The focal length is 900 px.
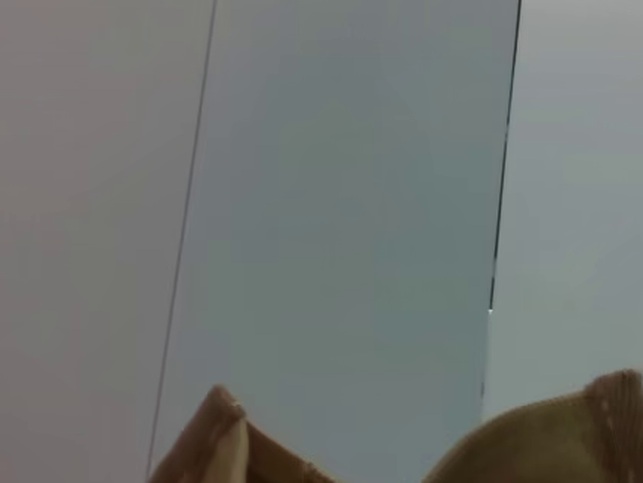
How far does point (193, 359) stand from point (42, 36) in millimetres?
214

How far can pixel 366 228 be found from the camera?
2.301ft

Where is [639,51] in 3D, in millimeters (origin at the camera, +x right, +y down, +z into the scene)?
(328, -196, 936)

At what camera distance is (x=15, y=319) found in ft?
1.65

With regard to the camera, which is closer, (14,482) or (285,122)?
(14,482)

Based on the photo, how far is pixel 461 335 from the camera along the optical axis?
75.9 cm

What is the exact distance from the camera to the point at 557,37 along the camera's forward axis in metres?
0.94

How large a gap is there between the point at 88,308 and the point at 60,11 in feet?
0.55

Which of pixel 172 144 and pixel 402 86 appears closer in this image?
pixel 172 144

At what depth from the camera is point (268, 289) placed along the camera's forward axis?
0.63 metres

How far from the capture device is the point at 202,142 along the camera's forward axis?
1.969 feet

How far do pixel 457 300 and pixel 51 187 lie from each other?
36.6 centimetres

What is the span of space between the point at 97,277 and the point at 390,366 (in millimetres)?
260

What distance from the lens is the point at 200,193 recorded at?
0.60 m

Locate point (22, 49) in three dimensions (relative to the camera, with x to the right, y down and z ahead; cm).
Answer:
(-16.1, -10.3, 50.6)

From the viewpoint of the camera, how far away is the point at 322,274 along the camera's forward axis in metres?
0.67

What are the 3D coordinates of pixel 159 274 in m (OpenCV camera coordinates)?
(-0.102, 0.021, 0.573)

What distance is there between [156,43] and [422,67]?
25.9 cm

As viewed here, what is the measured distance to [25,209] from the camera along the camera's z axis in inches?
19.98

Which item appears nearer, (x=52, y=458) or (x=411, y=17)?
(x=52, y=458)

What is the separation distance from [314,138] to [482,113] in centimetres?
20.1
